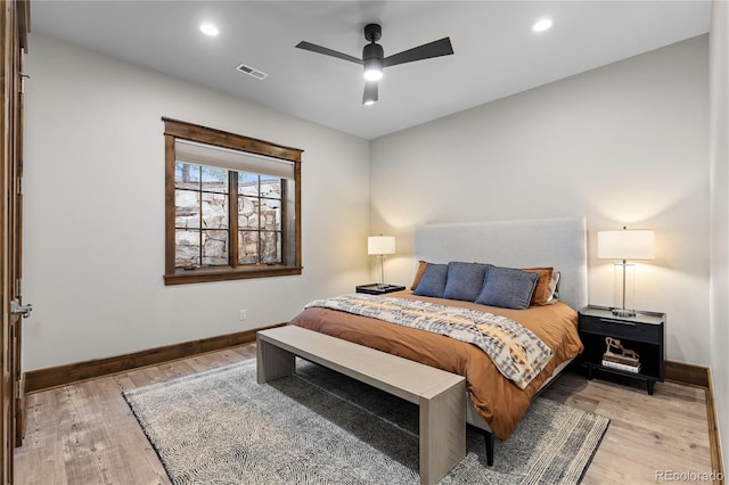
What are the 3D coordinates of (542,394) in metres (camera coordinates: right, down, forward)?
(1.38, 1.17, 2.73)

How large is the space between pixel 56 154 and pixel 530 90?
14.7 ft

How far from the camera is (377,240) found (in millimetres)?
4797

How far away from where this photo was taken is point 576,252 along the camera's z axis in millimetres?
3373

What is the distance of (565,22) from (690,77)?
1.22 metres

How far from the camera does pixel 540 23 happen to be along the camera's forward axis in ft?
8.82

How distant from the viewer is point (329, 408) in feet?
8.21

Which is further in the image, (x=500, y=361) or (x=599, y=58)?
(x=599, y=58)

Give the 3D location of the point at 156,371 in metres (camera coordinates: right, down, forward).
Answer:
(-1.89, 1.18, 3.22)

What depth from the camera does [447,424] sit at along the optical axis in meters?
1.81

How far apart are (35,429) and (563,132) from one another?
4.88m

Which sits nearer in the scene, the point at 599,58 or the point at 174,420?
the point at 174,420

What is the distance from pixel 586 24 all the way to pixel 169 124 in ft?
12.3

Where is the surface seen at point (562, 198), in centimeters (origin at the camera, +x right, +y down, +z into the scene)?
(201, -45, 360)

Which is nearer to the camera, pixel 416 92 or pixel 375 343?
pixel 375 343

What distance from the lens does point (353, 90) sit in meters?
3.82

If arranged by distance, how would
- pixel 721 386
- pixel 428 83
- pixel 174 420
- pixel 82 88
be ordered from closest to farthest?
pixel 721 386, pixel 174 420, pixel 82 88, pixel 428 83

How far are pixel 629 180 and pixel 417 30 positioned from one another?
7.55ft

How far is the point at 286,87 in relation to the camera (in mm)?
3730

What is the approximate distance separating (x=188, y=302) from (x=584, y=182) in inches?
163

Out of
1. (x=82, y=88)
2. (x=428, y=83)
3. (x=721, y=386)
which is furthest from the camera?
(x=428, y=83)

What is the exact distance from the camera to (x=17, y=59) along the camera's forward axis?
1.64 meters

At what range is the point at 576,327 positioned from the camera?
3.07m
